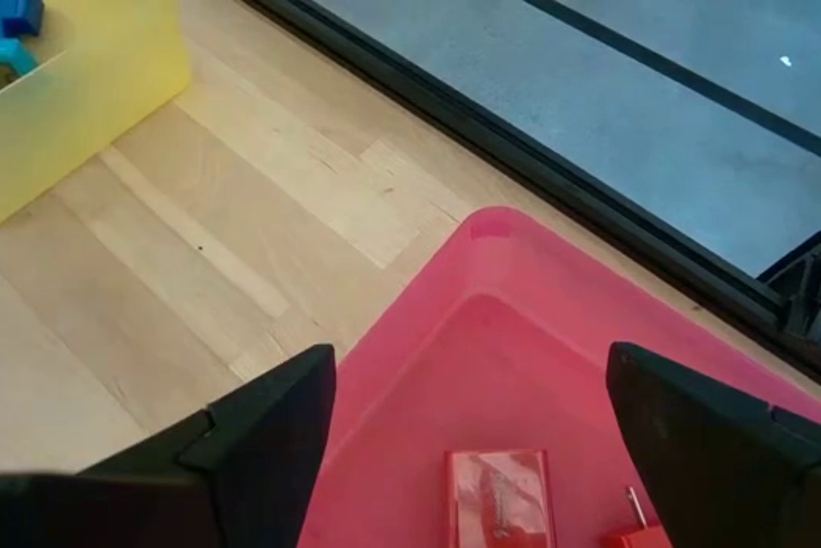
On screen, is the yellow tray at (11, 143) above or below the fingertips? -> above
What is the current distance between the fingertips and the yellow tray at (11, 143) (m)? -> 0.298
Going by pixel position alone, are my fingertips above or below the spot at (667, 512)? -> above
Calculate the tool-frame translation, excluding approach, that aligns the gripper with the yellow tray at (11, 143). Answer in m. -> left 0.235 and up 0.030
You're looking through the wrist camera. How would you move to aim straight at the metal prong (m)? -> right 0.084 and down 0.123
